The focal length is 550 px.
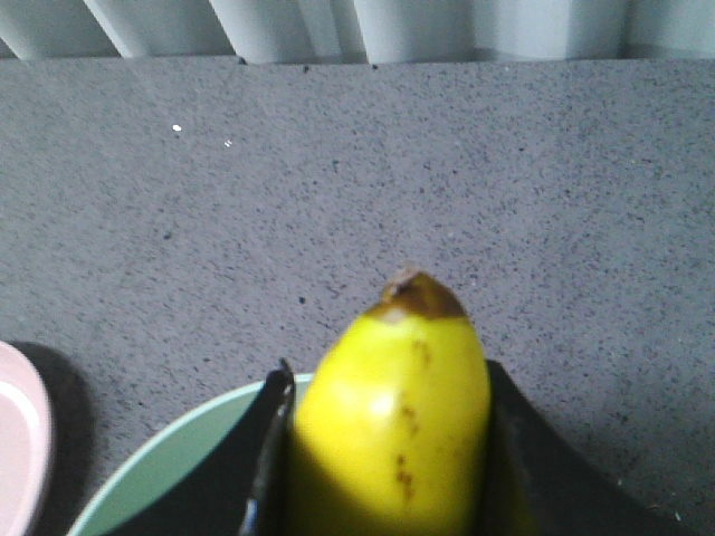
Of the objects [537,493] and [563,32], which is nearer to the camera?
[537,493]

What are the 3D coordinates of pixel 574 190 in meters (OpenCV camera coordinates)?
(0.140, -0.043, 0.360)

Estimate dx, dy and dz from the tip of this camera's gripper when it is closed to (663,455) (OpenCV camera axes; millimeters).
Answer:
(145, 65, 151)

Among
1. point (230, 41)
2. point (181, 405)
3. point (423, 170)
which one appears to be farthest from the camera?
point (230, 41)

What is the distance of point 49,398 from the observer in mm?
356

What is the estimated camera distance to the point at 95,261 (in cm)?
41.5

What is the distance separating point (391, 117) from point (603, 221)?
0.179m

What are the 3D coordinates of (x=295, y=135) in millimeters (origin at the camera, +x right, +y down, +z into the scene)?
(-54, -98, 445)

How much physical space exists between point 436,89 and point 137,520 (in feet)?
1.370

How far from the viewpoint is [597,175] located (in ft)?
1.190

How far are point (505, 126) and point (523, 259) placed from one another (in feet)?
0.381

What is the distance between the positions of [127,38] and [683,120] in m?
0.499

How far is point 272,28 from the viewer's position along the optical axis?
1.626 feet

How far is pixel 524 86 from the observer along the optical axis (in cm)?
42.1

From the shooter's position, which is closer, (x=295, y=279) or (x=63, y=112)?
(x=295, y=279)

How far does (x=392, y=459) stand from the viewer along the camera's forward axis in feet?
0.273

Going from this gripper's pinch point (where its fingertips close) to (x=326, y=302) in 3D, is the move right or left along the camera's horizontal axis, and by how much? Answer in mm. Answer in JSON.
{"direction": "left", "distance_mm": 23}

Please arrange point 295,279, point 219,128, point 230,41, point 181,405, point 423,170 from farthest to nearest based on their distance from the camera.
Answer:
point 230,41, point 219,128, point 423,170, point 295,279, point 181,405

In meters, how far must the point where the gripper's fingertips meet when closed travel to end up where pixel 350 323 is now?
0.224

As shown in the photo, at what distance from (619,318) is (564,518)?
27.3 cm

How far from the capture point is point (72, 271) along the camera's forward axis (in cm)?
41.4

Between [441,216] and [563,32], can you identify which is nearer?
[441,216]

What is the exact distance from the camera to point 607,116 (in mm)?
388

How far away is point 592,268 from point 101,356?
1.045ft

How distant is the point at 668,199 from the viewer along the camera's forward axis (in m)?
0.343

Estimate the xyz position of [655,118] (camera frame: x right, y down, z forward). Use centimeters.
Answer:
(20.1, -9.4, 37.8)

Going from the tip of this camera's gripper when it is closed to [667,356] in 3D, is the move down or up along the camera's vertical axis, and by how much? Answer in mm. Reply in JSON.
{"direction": "down", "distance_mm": 21}
